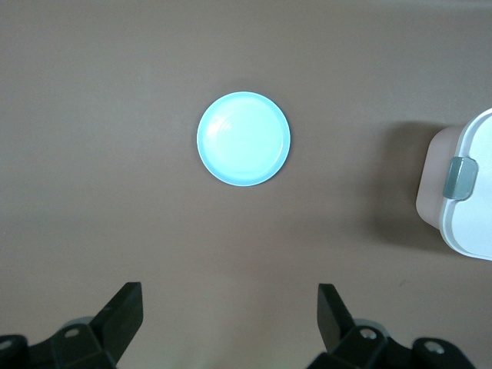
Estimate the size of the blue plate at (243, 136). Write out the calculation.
Actual span ≈ 18.6 cm
Edge pixels: (243, 91), (243, 185)
Span in pixels = 185 - 91 = 94 px
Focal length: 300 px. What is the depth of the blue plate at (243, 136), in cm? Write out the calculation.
Distance = focal length · actual span / span in pixels = 300 · 18.6 / 94 = 59.4 cm
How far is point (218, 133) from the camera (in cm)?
60.5
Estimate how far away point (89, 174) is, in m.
0.636
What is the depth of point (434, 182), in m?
0.522
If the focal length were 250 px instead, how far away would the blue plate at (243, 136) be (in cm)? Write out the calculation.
Distance = focal length · actual span / span in pixels = 250 · 18.6 / 94 = 49.5 cm
